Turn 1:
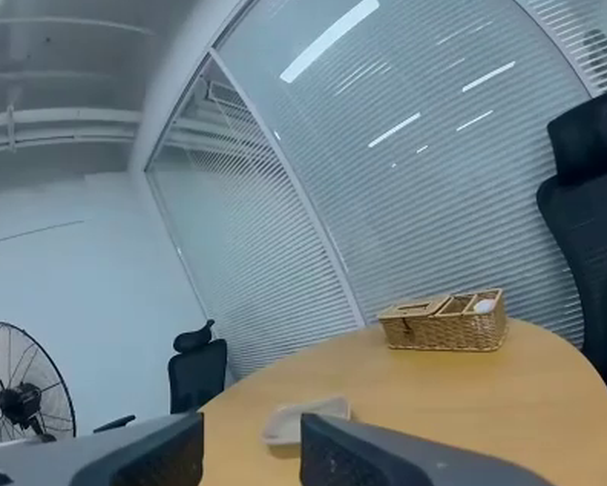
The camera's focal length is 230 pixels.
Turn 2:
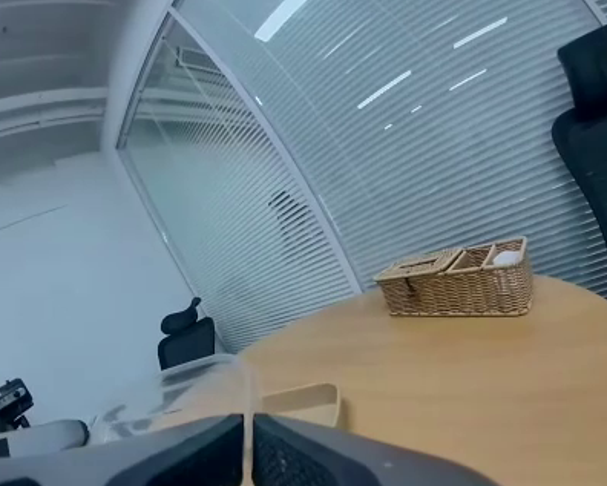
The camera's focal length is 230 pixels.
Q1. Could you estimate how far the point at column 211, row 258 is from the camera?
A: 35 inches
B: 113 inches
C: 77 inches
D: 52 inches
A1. D

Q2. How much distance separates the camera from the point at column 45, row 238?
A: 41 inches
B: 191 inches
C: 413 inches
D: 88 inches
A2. A

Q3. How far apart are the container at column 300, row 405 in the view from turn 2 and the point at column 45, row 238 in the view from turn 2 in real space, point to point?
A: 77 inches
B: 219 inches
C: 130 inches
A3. A

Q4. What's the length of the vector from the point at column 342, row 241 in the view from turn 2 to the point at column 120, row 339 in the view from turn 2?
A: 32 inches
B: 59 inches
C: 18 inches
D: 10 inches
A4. B

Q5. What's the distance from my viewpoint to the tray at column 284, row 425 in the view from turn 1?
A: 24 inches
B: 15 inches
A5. B

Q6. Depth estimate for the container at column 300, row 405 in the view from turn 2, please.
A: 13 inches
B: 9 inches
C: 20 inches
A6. A

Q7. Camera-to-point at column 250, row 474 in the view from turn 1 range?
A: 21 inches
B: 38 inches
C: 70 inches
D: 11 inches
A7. D

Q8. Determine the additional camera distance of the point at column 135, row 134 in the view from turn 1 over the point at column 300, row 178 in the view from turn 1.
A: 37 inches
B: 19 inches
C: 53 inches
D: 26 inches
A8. D

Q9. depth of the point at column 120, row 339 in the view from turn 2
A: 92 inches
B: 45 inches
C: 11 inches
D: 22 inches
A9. B

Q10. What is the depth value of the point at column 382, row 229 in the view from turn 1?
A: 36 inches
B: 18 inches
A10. A

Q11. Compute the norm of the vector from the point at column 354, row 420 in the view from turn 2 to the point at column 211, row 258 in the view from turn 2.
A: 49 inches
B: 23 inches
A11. A

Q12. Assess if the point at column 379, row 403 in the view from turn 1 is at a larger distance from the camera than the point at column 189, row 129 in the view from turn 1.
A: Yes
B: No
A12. B

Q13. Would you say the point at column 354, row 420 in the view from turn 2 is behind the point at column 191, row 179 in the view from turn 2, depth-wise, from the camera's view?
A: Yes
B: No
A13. B

